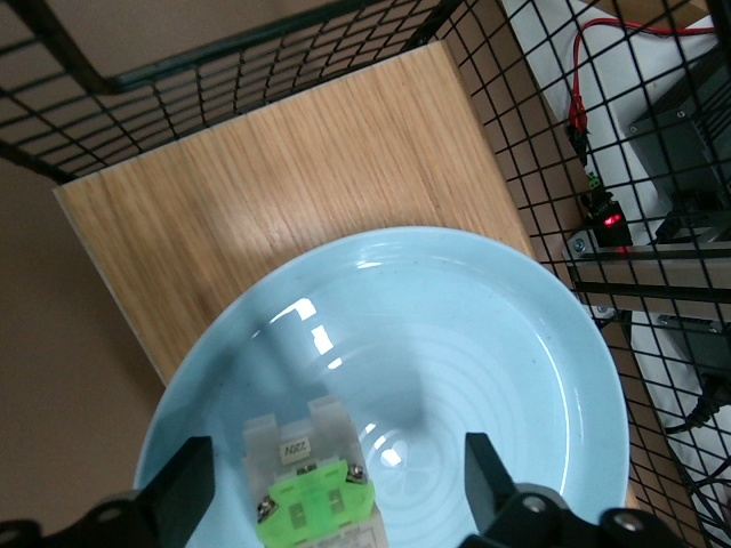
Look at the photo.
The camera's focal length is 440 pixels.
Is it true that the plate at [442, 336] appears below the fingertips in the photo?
No.
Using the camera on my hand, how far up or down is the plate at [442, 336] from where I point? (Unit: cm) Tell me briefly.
Should be 3.8 cm up.
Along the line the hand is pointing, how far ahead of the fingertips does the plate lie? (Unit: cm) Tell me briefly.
About 1.7 cm.
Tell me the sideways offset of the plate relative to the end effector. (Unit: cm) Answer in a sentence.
That's 4.0 cm to the right.
